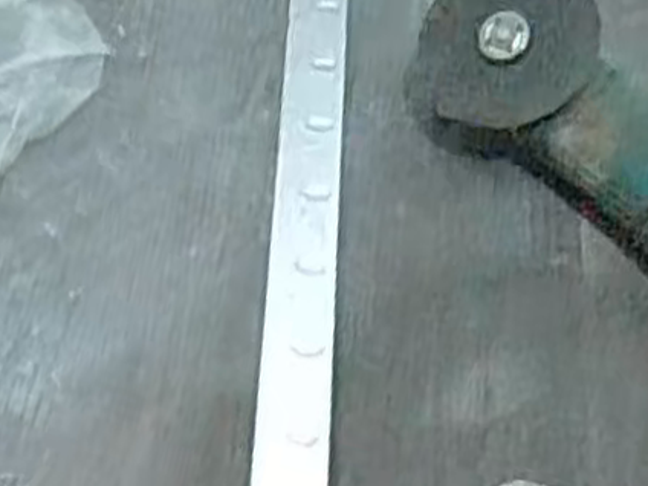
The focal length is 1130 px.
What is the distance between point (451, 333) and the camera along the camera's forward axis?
0.618m

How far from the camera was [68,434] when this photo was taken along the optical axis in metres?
0.588

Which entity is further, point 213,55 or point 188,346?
point 213,55

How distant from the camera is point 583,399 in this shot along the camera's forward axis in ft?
1.991

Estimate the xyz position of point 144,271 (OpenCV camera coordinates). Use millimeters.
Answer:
(-102, 16, 643)

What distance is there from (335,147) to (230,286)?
10.5 centimetres

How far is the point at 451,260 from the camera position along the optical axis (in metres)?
0.647

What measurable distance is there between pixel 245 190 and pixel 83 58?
14.7 cm

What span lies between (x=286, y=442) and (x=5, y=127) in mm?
261

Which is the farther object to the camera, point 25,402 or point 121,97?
point 121,97

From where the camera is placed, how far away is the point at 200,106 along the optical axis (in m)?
0.716

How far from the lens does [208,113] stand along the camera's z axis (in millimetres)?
712

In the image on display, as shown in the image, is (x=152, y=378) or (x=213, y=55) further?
(x=213, y=55)

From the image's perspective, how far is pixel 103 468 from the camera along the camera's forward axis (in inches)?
22.74

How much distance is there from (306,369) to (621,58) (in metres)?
0.328

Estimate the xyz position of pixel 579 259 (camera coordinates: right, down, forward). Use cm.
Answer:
(14.6, 0.9, 64.9)

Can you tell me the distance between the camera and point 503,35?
0.633 m

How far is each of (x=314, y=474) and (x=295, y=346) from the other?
7.6 cm

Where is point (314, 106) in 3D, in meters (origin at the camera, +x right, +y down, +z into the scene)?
(-0.006, -0.083, 0.687)

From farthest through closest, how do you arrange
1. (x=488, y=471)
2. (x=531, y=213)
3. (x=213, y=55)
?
(x=213, y=55), (x=531, y=213), (x=488, y=471)

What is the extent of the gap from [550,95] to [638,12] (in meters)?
0.163

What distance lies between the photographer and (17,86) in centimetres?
68.2

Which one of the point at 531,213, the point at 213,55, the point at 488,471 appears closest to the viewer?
the point at 488,471
